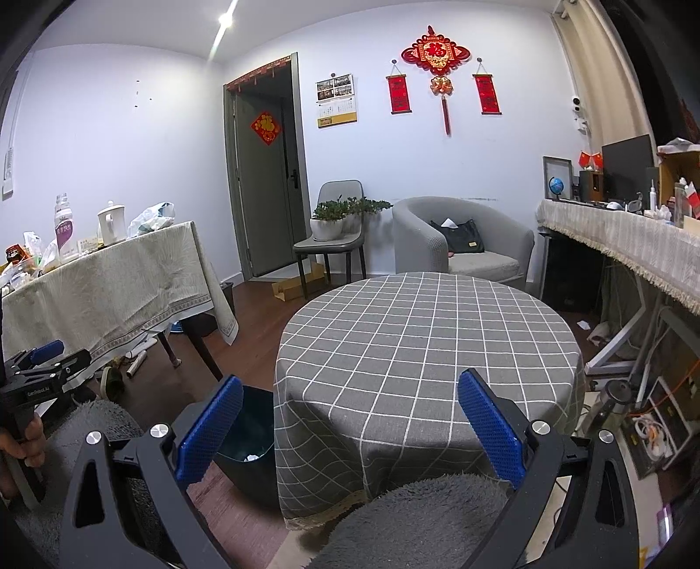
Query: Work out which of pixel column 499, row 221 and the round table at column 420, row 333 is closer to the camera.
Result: The round table at column 420, row 333.
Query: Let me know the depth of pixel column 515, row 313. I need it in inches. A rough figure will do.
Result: 16 in.
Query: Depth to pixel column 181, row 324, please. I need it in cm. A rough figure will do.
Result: 82 cm.
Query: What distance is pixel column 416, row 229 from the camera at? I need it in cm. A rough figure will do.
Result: 116 cm.
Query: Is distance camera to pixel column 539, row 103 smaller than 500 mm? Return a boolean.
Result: False
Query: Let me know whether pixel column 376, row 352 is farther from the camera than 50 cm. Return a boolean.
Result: False
